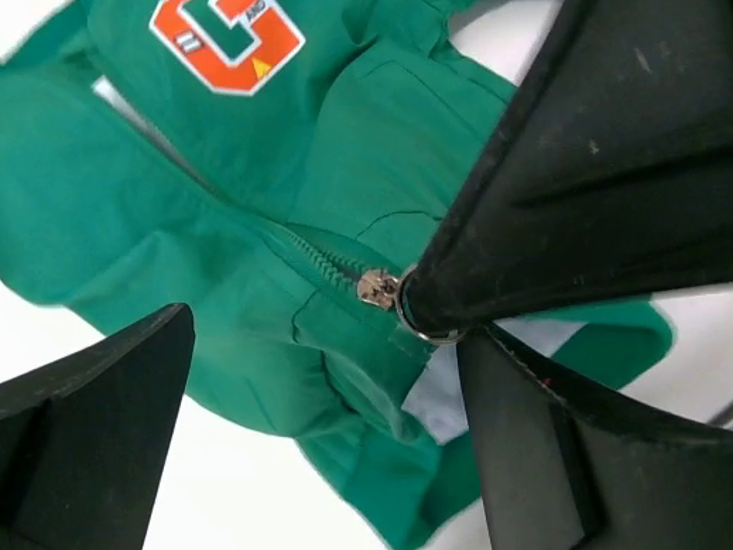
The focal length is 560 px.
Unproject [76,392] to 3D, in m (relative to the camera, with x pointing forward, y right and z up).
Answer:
(0.088, -0.047, -0.019)

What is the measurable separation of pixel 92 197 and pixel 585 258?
0.965 ft

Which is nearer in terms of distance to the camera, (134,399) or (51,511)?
(51,511)

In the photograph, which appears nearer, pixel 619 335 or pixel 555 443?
pixel 555 443

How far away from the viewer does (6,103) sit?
325 millimetres

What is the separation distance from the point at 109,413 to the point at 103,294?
240mm

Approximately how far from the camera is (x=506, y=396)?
0.350ft

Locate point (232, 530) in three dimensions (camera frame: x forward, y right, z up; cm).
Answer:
(33.0, -8.0, -15.2)

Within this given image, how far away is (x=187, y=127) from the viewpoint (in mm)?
332

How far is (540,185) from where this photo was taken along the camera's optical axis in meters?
0.11

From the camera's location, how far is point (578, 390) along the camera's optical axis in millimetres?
93

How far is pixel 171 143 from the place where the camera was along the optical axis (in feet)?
1.09

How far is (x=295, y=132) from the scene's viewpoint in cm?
34.8

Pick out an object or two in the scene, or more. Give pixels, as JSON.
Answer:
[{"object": "zipper slider", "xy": [377, 287]}]

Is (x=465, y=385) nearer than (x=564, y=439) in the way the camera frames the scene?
No

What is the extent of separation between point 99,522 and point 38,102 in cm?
31.3

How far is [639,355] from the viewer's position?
35.0 cm

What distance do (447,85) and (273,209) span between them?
5.04 inches
